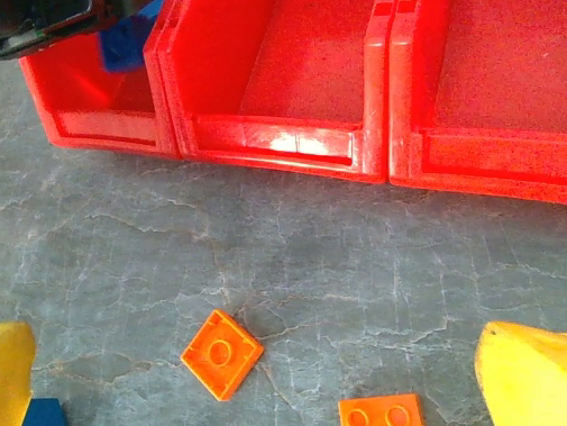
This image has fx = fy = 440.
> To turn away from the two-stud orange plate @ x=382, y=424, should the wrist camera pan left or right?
left
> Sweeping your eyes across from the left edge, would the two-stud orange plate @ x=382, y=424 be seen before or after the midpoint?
after
